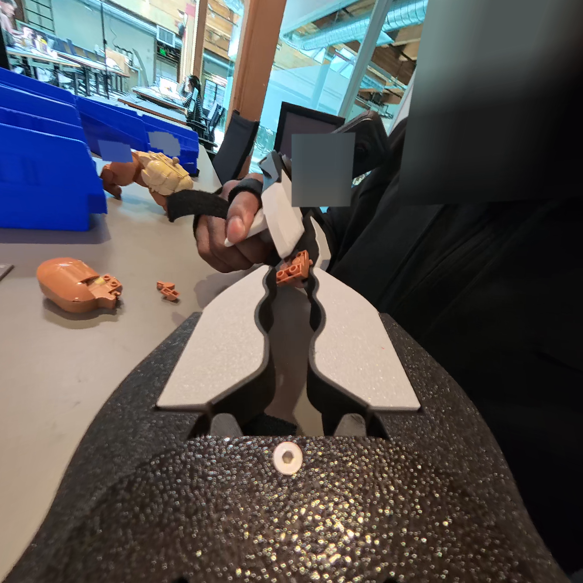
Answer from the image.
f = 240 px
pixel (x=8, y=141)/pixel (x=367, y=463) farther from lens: pixel (x=8, y=141)
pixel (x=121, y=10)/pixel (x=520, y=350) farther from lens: pixel (x=121, y=10)
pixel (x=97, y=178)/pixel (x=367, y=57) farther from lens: pixel (x=367, y=57)
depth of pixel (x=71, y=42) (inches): 167.5
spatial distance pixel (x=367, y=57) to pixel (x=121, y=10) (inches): 200.6
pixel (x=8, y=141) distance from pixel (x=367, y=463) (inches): 13.8
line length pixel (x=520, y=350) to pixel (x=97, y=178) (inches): 16.2
